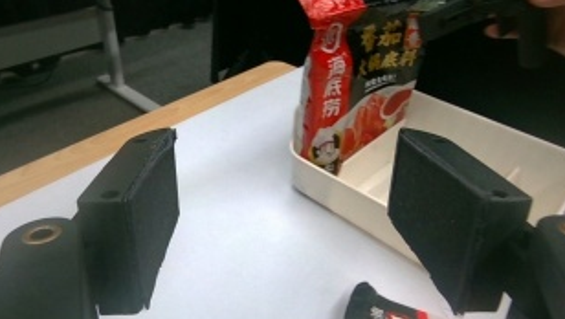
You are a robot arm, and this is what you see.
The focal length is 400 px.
Prompt: Is the upright pouch at <354, 66> or is the point at <164, 46> the farther one from the camera?
Response: The point at <164, 46>.

Prompt: is the camera less than 6.9 inches away from the point at <186, 266>
Response: No.

Prompt: How much distance lies between the upright pouch at <354, 66> and the point at <371, 87>, point to point?
Response: 1.7 inches.

Prompt: what depth is the point at <107, 21> at
Response: 66.2 inches.

Prompt: Identify whichever of the point at <186, 257> and the point at <371, 87> lies farther from the camera.
Response: The point at <371, 87>.

Prompt: What's the depth of the point at <386, 301> in this frame?
Response: 12.6 inches.

Prompt: How far from the camera would you say the point at <184, 44> is?
Response: 97.4 inches.

